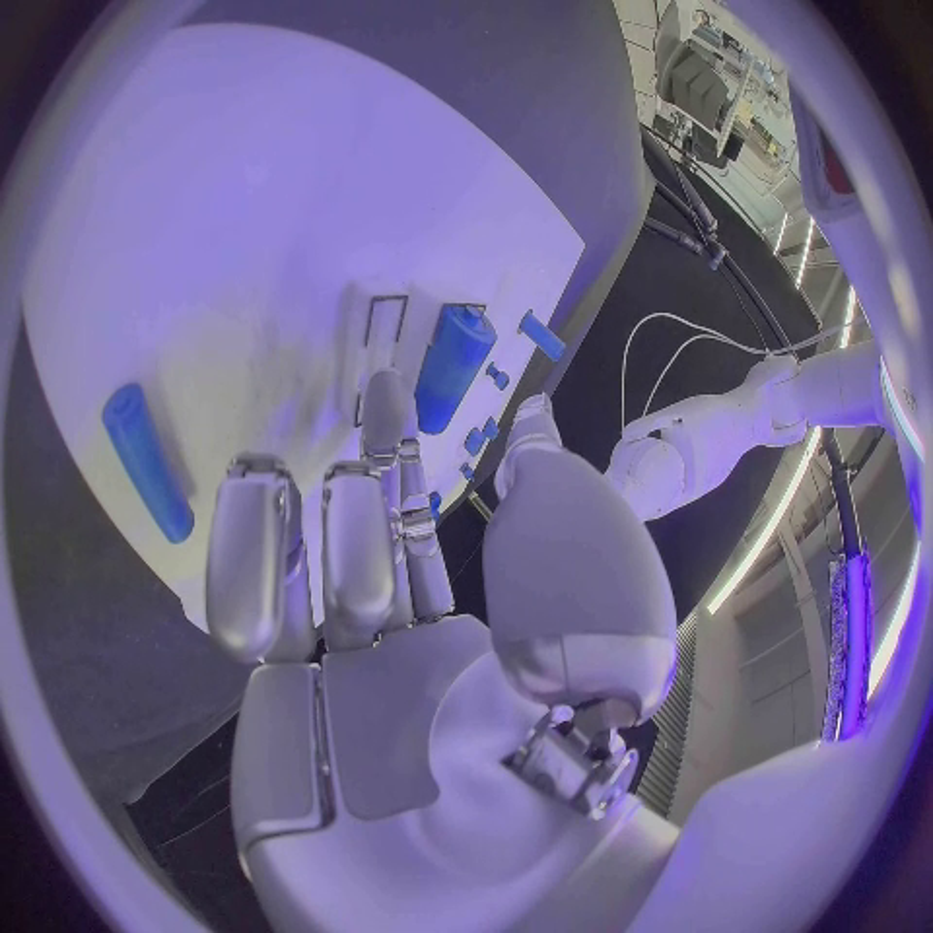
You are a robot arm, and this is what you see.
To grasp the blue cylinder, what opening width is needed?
3.0 centimeters
